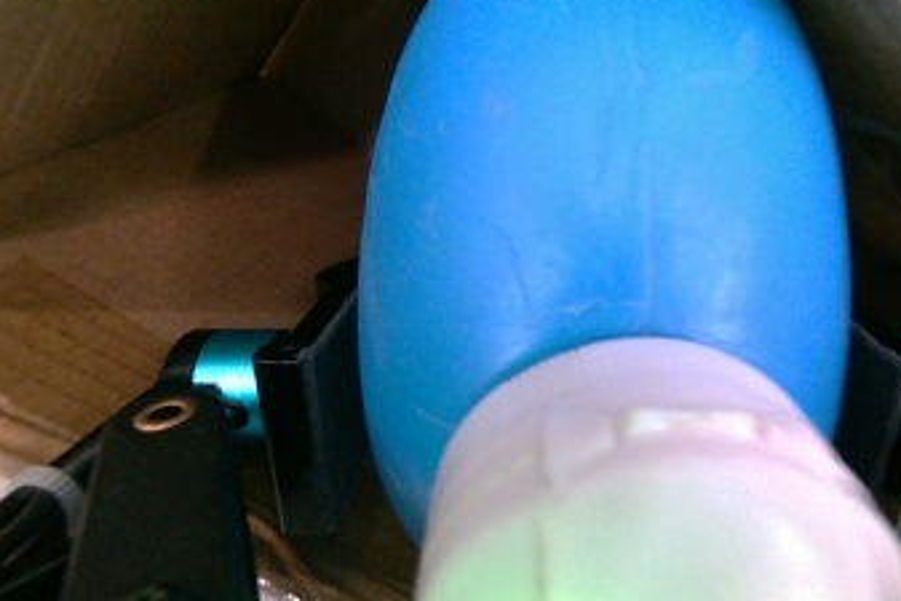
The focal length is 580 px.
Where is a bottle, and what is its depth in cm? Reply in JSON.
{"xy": [605, 241], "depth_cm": 6.1}
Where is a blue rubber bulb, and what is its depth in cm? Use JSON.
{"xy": [605, 193], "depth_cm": 6.1}
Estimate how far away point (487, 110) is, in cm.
6.3
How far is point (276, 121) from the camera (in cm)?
18.2
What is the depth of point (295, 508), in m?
0.08
